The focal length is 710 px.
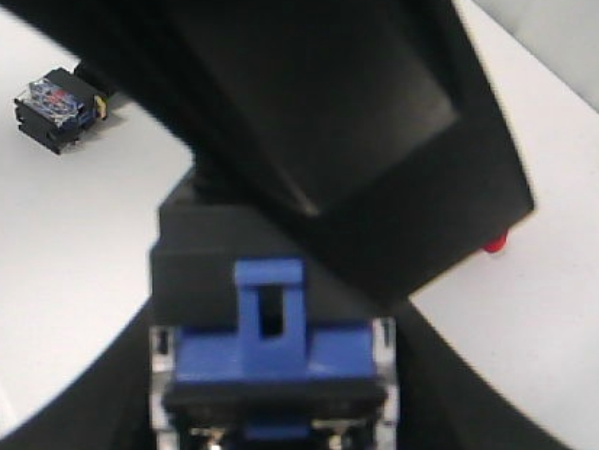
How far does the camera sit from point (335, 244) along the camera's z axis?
0.264 feet

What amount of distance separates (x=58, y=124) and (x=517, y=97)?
35.4cm

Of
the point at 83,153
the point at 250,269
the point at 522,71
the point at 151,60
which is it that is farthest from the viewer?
the point at 522,71

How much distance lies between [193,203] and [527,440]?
0.149ft

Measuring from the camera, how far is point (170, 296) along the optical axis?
0.09 meters

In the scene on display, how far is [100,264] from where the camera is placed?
40.2cm

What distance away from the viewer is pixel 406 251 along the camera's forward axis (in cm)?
8.3

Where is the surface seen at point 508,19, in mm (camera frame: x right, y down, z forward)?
(178, -175, 605)

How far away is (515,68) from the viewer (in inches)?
23.26

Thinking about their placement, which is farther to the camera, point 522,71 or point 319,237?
point 522,71

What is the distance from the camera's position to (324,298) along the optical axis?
3.47 inches

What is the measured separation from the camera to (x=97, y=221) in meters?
0.42

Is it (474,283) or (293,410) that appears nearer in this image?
(293,410)

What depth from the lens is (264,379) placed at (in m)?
0.09

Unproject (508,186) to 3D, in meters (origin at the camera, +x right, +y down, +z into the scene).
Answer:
(0.023, -0.004, 0.078)

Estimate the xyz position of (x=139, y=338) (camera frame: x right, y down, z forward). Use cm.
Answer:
(-2.1, 1.5, 9.5)

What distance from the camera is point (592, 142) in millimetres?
562

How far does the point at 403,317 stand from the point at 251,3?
0.06 metres

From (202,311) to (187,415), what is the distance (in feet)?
0.04

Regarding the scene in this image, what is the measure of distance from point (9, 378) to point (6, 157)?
0.455 ft

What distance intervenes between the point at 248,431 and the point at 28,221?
350 mm

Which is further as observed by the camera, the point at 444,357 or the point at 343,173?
the point at 444,357

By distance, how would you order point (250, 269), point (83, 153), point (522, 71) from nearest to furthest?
point (250, 269), point (83, 153), point (522, 71)
